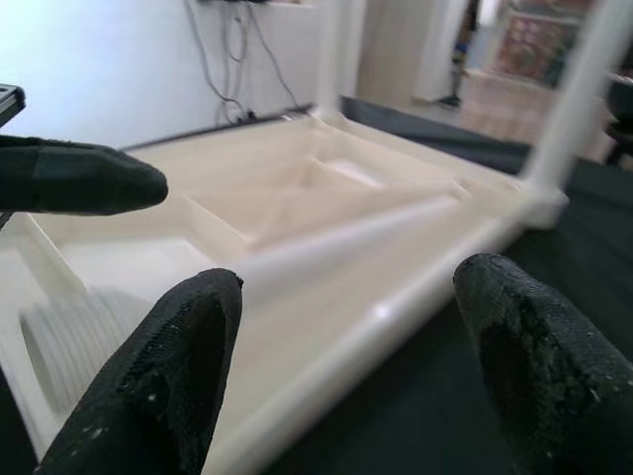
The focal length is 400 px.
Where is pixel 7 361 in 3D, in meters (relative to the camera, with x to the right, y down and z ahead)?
(-0.144, 0.059, 0.186)

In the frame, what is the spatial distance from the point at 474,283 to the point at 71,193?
0.152m

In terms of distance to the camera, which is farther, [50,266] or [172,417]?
[50,266]

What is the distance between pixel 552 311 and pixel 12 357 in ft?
0.733

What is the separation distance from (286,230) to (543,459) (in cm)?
29.8

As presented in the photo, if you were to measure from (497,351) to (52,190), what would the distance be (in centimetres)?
16.3

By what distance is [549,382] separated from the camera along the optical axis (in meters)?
0.064

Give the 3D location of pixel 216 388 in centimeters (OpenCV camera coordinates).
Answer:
(-2.0, 3.1, 8.1)

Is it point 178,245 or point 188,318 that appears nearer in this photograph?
point 188,318

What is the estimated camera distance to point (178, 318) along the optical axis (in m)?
0.072

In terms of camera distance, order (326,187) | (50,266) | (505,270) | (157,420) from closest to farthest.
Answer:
(157,420) → (505,270) → (50,266) → (326,187)

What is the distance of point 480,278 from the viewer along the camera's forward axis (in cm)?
8.9

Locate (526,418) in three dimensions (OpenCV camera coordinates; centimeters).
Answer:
(3.5, 3.1, 6.8)

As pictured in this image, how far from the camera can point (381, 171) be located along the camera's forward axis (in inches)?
20.89

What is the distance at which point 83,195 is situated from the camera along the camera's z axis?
0.527 ft

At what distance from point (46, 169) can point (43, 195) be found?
1.0cm

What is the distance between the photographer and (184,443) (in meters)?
0.067

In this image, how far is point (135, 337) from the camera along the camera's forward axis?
0.068 metres

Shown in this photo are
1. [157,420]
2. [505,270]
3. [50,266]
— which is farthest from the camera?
[50,266]

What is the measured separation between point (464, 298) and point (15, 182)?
0.162 meters

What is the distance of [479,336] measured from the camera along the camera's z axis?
3.42 inches

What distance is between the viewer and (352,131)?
59.6 cm

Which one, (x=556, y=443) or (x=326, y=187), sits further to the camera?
(x=326, y=187)
